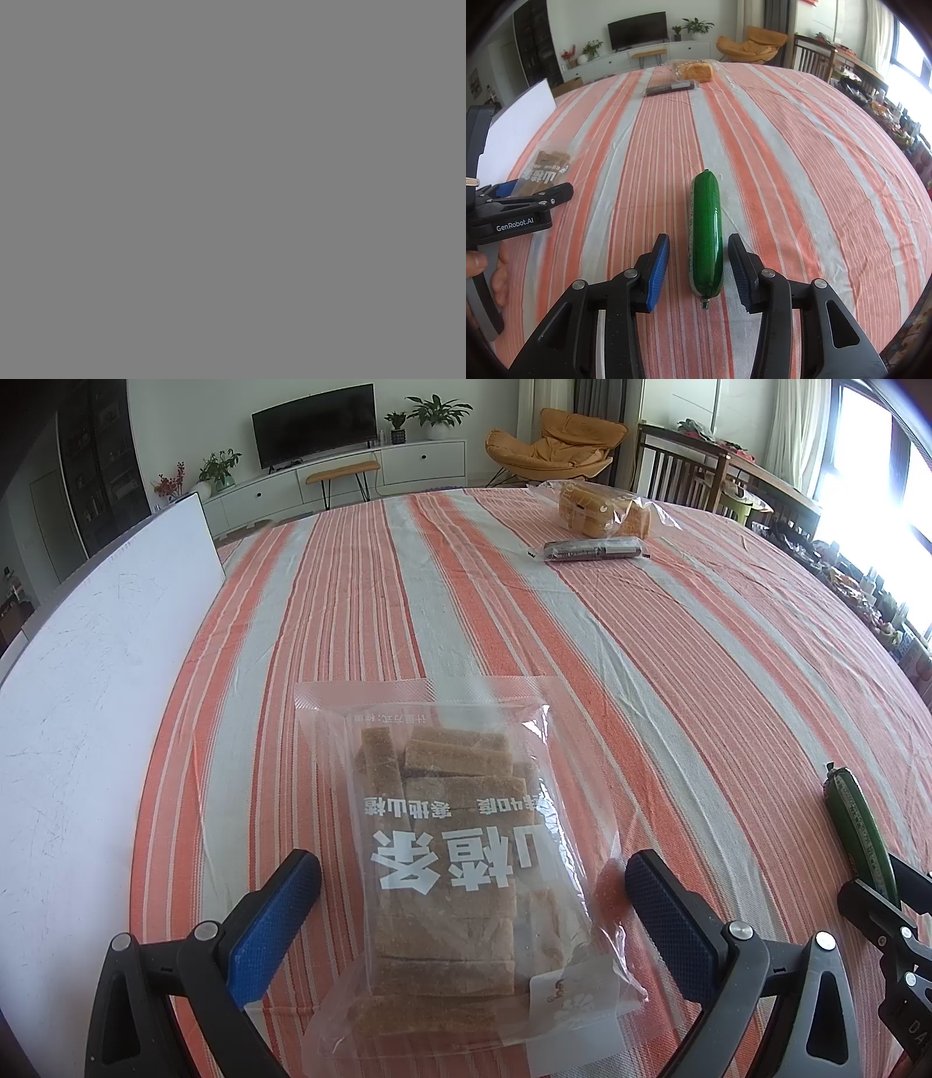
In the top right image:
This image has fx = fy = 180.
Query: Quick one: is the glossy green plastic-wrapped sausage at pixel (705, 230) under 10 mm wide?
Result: no
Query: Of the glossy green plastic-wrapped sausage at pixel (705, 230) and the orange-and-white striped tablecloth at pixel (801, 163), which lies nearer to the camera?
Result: the glossy green plastic-wrapped sausage
